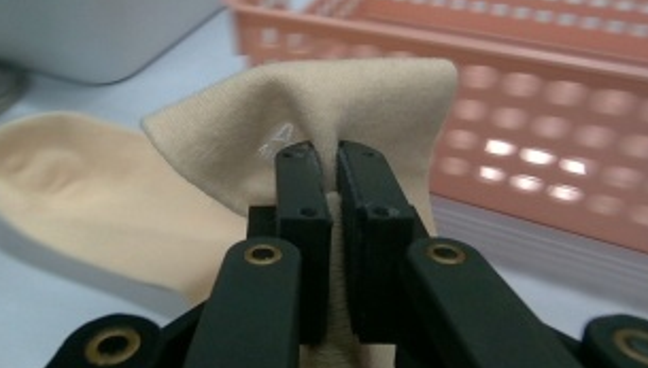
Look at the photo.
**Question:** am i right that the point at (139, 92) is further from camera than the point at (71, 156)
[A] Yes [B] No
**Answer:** [A]

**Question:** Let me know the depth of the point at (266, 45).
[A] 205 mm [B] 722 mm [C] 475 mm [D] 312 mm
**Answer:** [A]

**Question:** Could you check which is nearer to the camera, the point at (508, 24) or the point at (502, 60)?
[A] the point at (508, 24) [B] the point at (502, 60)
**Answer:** [B]

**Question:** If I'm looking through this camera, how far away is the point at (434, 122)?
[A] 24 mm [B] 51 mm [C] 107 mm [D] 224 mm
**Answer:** [C]

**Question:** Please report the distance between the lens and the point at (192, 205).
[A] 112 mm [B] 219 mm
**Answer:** [B]

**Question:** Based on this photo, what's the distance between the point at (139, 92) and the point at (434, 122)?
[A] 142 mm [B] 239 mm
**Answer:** [B]

